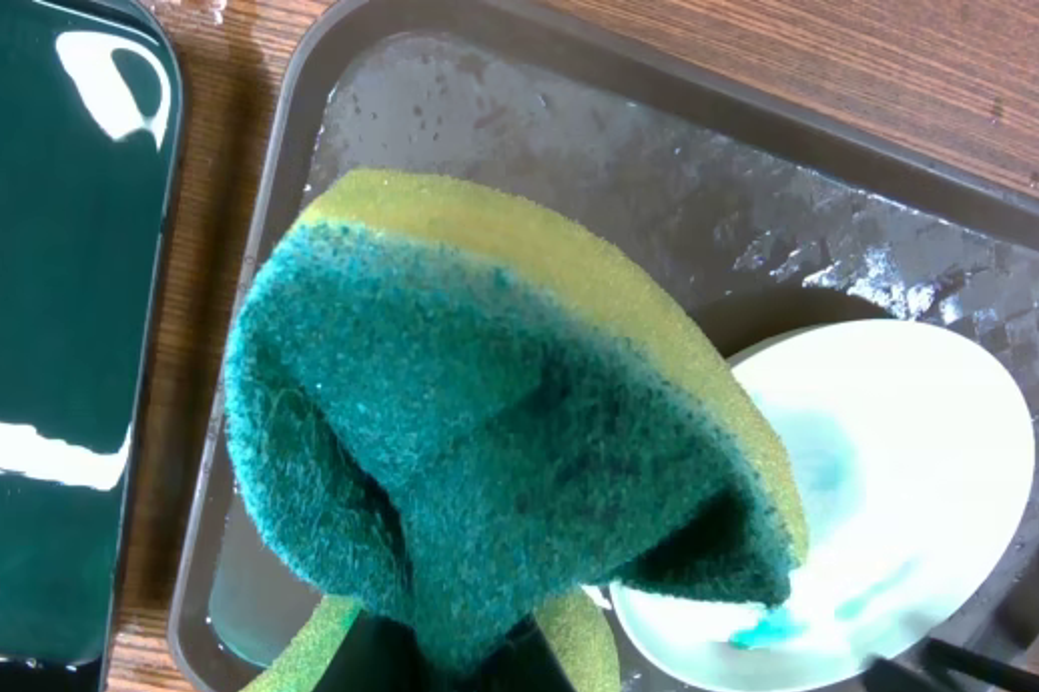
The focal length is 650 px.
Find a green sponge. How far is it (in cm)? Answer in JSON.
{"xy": [504, 444], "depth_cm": 7.0}
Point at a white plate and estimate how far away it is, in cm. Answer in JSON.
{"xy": [893, 408], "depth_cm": 27.2}
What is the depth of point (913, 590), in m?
0.310
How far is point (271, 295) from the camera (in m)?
0.066
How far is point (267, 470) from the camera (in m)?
0.071
